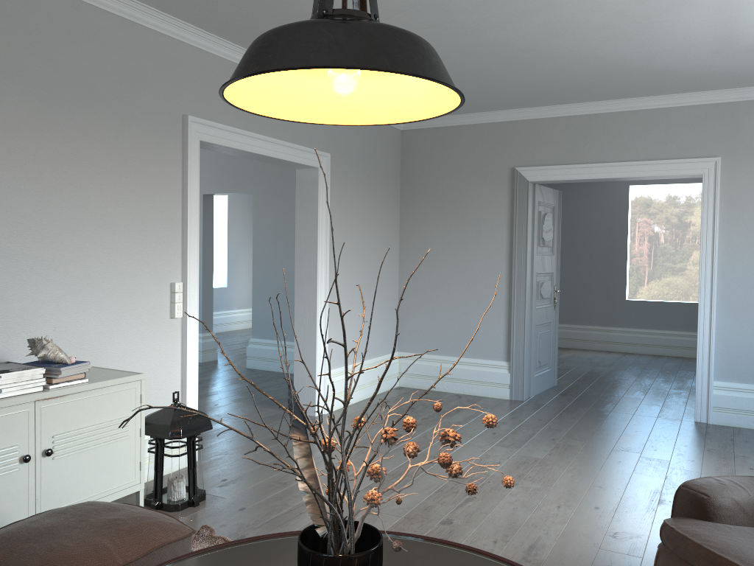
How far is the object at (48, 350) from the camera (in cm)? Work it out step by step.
Opposite edges: (30, 350), (75, 357)
Real size ≈ 20.6 cm
Apparent size = sqrt((75 - 30)^2 + (357 - 350)^2) = 46 px
Focal length ≈ 650 px
Depth = focal length * real size / apparent size = 650 * 20.6 / 46 = 291.1 cm
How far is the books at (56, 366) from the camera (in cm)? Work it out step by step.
Opposite edges: (23, 363), (90, 364)
Real size ≈ 30.2 cm
Apparent size = sqrt((90 - 23)^2 + (364 - 363)^2) = 67 px
Depth = focal length * real size / apparent size = 650 * 30.2 / 67 = 293.0 cm
